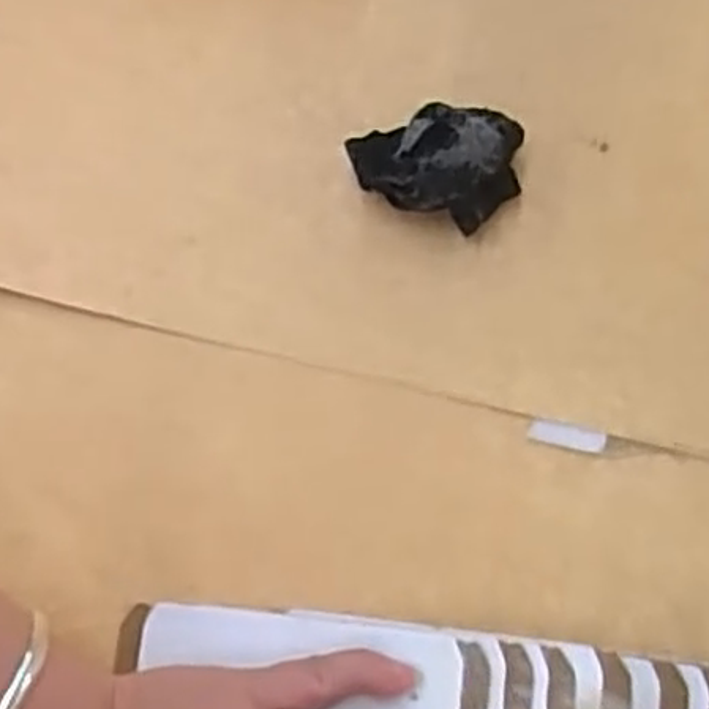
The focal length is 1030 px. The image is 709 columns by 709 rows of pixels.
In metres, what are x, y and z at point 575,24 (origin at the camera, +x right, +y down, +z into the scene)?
(0.101, -0.150, 0.454)

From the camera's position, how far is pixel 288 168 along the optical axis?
449 mm

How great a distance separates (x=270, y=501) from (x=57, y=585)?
8.8cm

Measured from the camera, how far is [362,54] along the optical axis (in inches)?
17.96

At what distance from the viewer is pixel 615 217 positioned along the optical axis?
437 mm

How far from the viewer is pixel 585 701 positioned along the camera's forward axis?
0.382 metres

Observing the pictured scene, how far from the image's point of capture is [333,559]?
0.413 m

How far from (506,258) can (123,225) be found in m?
0.165

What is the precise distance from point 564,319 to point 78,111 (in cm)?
23.3

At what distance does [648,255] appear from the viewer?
0.433 metres

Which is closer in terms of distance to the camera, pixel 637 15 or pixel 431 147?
pixel 431 147

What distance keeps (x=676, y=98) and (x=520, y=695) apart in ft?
0.843

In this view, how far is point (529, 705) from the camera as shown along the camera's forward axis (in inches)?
15.14

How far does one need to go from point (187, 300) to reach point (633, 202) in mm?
196

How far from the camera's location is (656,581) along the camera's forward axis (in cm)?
40.5

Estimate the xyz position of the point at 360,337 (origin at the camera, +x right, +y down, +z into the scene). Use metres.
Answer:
(0.003, -0.008, 0.434)

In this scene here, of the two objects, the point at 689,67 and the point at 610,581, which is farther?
the point at 689,67

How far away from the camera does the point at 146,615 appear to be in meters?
0.413

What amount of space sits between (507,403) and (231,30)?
0.210 metres

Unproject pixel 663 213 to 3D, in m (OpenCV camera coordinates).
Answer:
(0.133, -0.060, 0.435)
